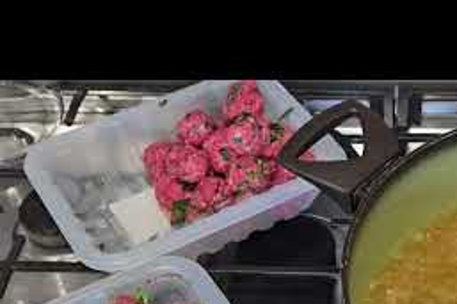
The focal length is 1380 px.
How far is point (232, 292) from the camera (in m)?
0.888
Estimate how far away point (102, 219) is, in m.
0.945
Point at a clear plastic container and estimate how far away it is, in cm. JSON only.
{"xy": [123, 176], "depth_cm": 97.5}
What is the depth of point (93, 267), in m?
0.886
